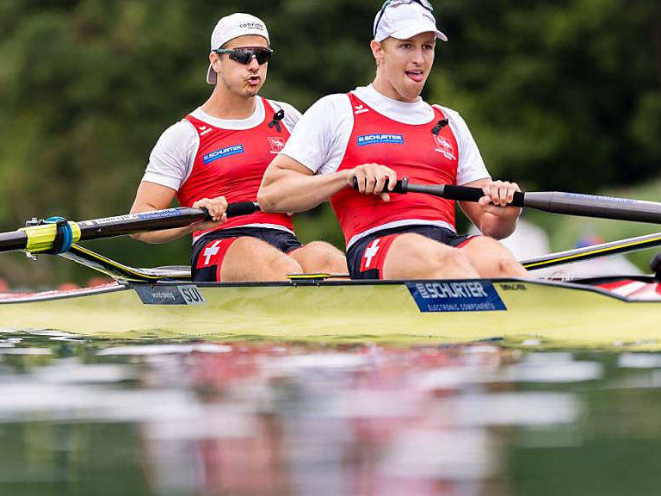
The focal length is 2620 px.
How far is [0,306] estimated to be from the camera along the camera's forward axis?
1642 cm

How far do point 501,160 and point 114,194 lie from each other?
9063mm

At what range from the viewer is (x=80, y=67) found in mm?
60481

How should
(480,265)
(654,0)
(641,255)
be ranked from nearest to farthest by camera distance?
1. (480,265)
2. (641,255)
3. (654,0)

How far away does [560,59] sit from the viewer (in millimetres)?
56954

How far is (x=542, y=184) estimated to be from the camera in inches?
2243

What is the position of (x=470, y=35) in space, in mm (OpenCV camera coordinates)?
(3092, -4691, 58062)

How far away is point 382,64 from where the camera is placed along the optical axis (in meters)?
13.6

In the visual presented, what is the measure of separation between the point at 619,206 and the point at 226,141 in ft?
10.8

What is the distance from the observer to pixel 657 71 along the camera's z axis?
55347mm

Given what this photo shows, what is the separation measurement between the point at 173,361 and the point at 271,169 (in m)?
1.86

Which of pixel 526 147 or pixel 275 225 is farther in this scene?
pixel 526 147

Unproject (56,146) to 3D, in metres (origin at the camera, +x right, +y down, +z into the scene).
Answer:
(-6.60, -2.43, 63.13)

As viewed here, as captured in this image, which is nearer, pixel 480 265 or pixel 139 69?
pixel 480 265

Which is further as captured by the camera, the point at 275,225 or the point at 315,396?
the point at 275,225

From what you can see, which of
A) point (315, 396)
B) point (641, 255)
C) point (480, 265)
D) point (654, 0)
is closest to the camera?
point (315, 396)

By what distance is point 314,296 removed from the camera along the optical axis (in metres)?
13.4

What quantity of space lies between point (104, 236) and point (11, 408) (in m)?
5.25

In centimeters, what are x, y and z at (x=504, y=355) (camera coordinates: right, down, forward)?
(75, 46, 1130)

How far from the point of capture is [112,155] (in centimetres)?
6011

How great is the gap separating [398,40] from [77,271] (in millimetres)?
43090

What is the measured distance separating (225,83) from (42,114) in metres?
47.7

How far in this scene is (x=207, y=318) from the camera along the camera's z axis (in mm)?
14127
